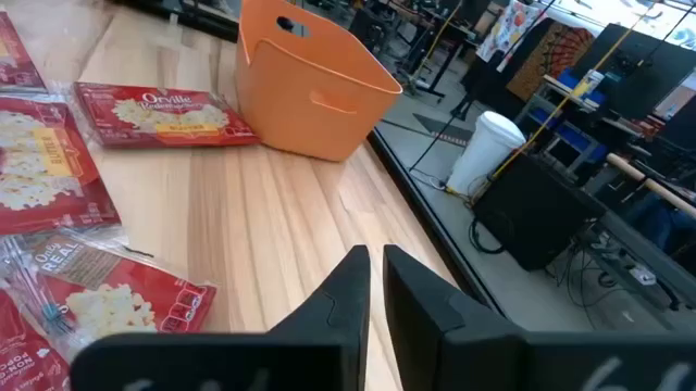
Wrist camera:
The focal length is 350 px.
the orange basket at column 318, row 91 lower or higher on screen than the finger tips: higher
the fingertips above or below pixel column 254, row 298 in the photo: above
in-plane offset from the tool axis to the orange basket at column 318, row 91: left by 1.6 inches; up by 1.2 inches
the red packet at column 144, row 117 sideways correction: left by 8.2 inches
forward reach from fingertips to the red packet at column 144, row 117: 10.0 inches
